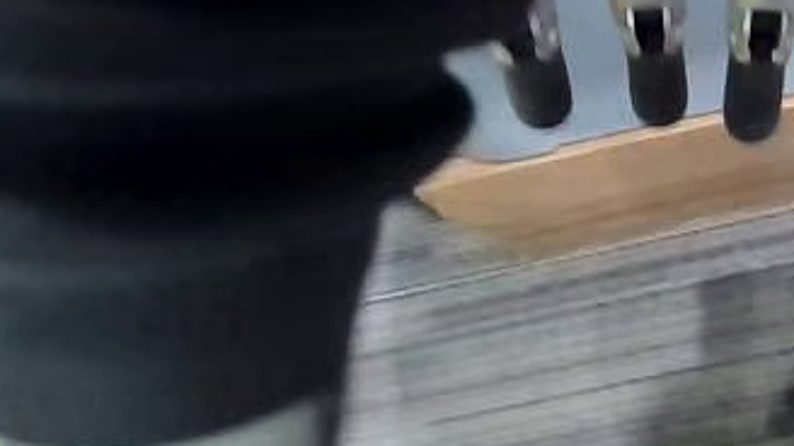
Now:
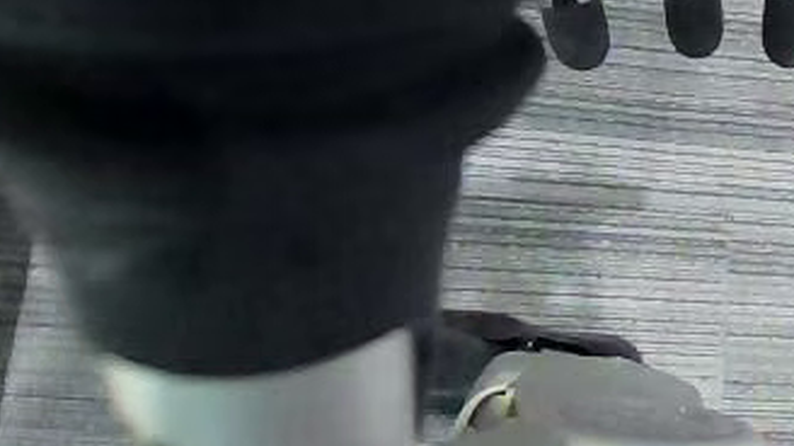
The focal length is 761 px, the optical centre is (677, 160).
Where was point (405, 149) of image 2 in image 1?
on the gripper
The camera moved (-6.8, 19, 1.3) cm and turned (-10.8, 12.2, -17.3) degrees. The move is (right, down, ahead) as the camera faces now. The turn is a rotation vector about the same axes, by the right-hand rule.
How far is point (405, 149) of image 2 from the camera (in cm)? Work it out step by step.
In image 1: it moves with the camera, so can't triangulate
Estimated depth ≈ 5.0 cm
